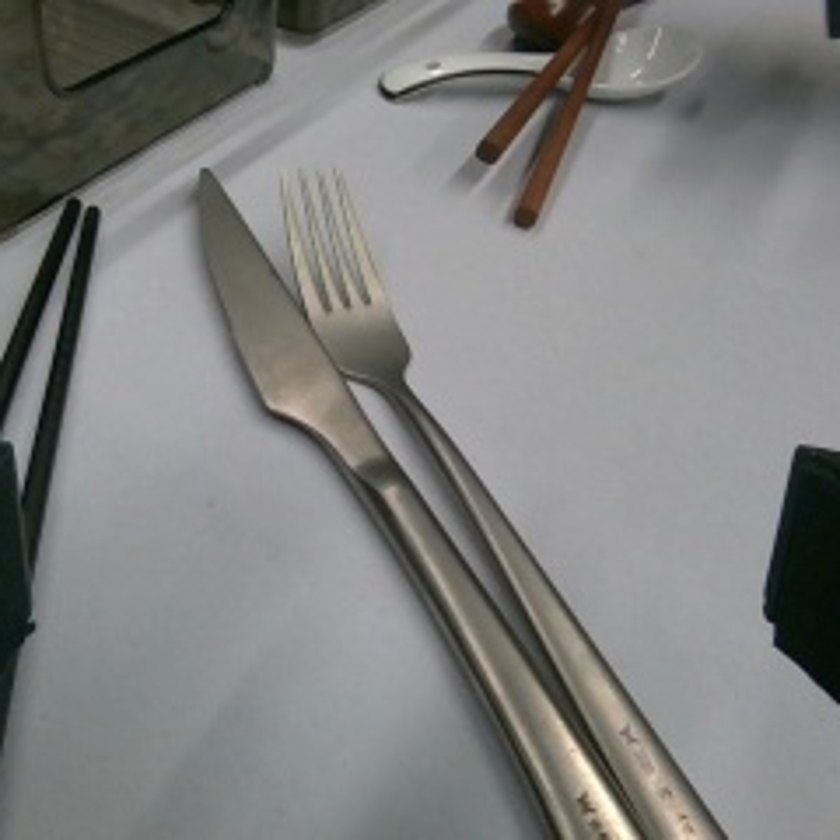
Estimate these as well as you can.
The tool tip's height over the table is 0.049 metres.
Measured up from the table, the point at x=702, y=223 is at 0.000 metres.
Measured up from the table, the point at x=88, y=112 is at 0.024 metres.
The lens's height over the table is 0.138 metres.
